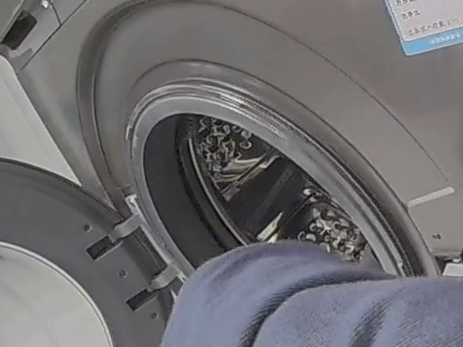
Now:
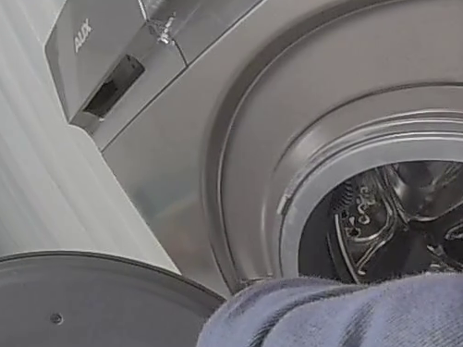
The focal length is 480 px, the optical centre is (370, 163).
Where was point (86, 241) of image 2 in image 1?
[33, 139]
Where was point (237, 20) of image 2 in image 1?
[85, 0]
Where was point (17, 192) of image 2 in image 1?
out of view
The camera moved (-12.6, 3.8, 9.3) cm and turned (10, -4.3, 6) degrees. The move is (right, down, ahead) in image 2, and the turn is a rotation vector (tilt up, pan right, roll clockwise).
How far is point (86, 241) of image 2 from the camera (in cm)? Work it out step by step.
Match in image 1: (33, 139)
Lens distortion: too large to triangulate
Depth ≈ 184.7 cm
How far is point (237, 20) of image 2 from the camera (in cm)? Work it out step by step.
Match in image 1: (85, 0)
Lens distortion: too large to triangulate
Depth ≈ 26.4 cm
